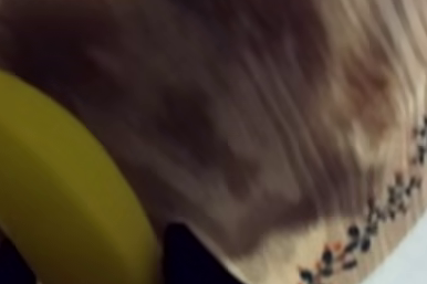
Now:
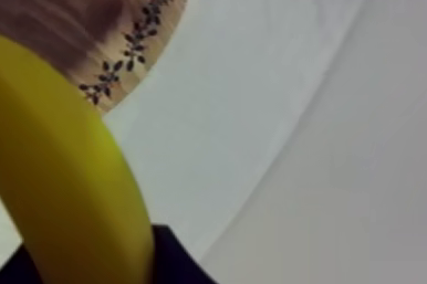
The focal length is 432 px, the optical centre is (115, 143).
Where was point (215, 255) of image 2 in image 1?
out of view
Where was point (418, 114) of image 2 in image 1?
out of view
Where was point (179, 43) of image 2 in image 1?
[381, 265]
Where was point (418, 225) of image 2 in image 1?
out of view
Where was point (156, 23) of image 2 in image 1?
[363, 254]
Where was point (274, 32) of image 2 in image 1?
out of view
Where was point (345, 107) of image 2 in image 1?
out of view
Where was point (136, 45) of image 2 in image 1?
out of view
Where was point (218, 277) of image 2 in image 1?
out of view
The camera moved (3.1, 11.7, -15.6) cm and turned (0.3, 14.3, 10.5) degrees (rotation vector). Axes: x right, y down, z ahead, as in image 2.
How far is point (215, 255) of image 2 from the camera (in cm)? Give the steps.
Same point in image 1: out of view, so can't triangulate
Depth ≈ 48.0 cm
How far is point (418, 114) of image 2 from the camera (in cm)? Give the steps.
Same point in image 1: out of view, so can't triangulate
Depth ≈ 35.2 cm
